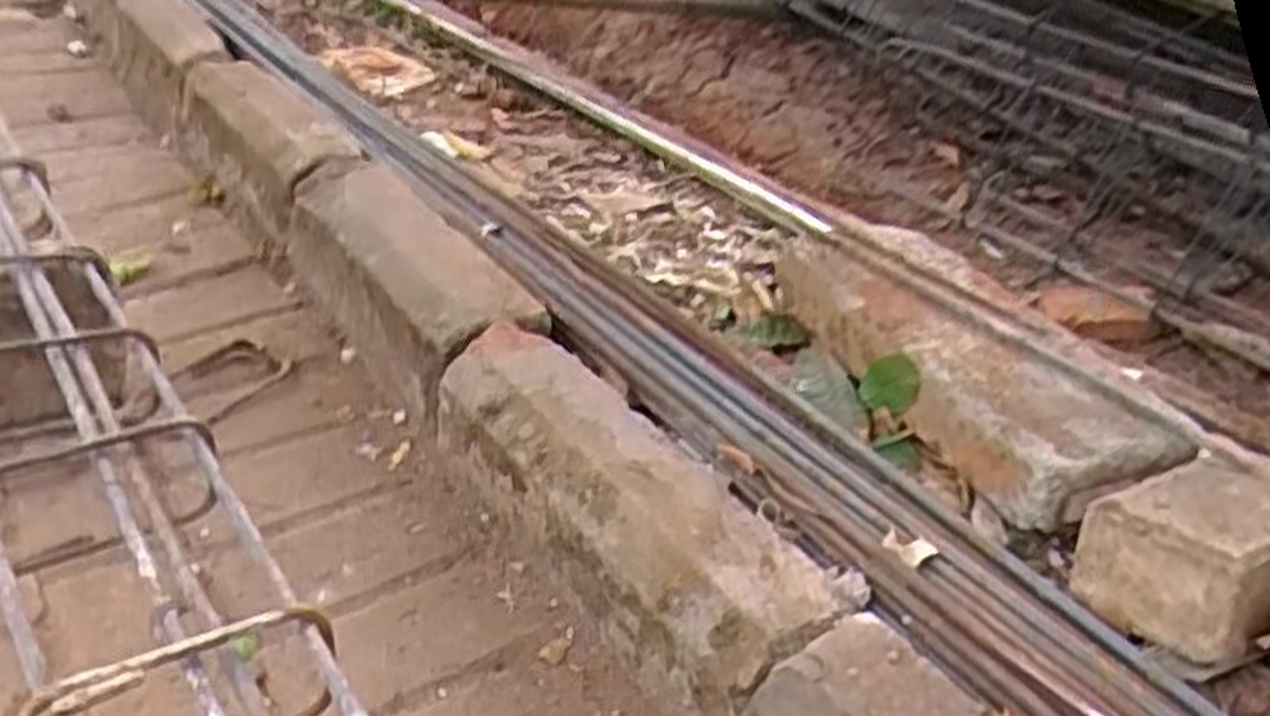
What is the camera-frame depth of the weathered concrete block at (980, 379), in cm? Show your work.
Opposite edges: (780, 253), (1171, 468)
Physical size across the view ≈ 38.7 cm
Size in pixels = √((1171 − 780)² + (468 − 253)²) = 446 px
Focal length ≈ 1080 px
Depth = focal length × physical size ÷ size in pixels = 1080 × 38.7 ÷ 446 = 93.7 cm
